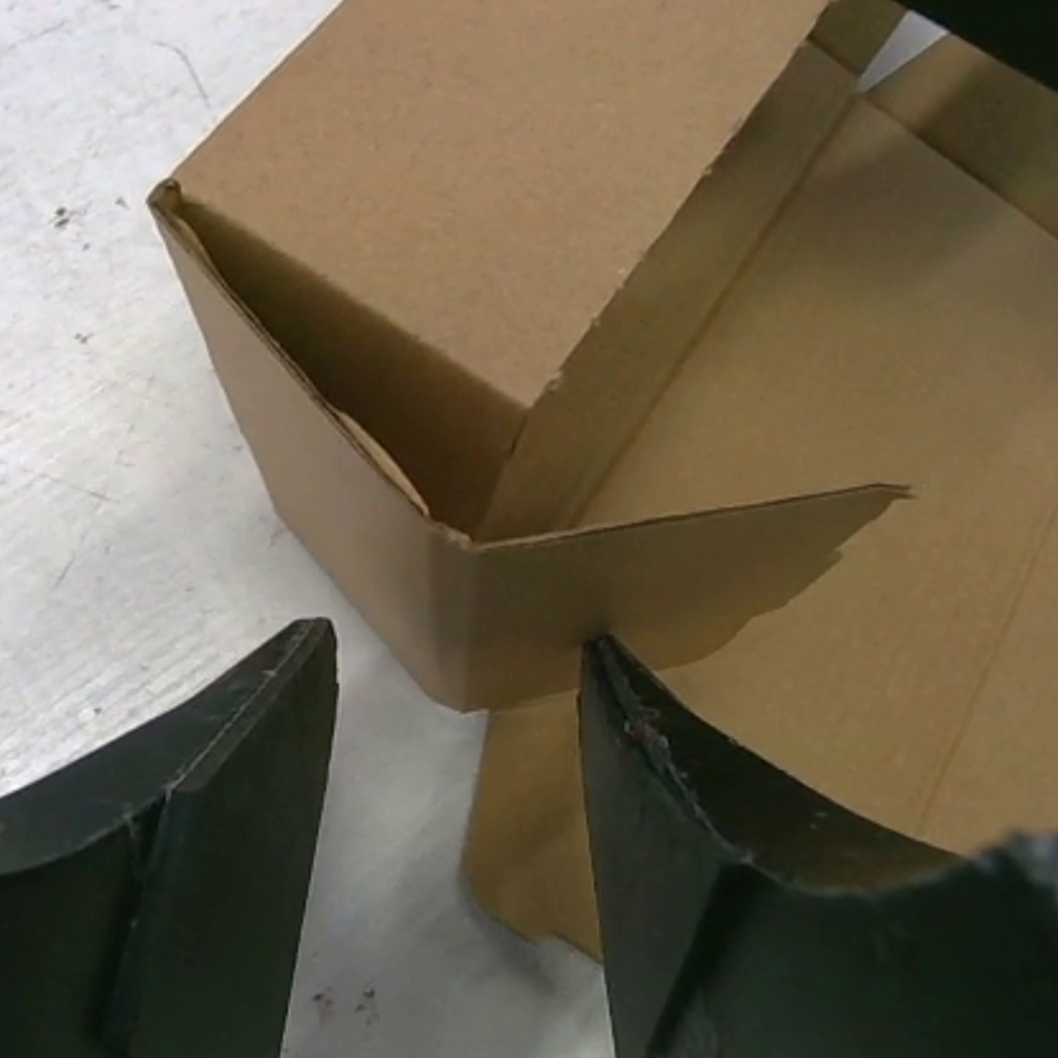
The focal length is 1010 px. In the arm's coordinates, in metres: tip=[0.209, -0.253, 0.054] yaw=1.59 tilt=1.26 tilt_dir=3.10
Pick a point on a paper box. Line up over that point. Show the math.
Paper box: at (597, 309)
Spot straight below the gripper: (453, 651)
Offset right in the image ≈ 0.005 m
Offset up in the image ≈ 0.025 m
Image right, in the arm's axes = (cos(yaw), sin(yaw)) = (cos(1.59), sin(1.59)) = (-0.019, 1.000)
Image up, in the arm's axes = (-sin(yaw), cos(yaw)) = (-1.000, -0.019)
Move = offset right × image right + offset up × image up = 0.005 × (-0.019, 1.000) + 0.025 × (-1.000, -0.019) = (-0.025, 0.005) m
Goal = tip + move = (0.209, -0.253) + (-0.025, 0.005) = (0.184, -0.248) m
Distance to move = √((-0.025)² + 0.005²) = 0.025 m
Lined up already (within 0.02 m)? 0.025 ≥ 0.02, so no
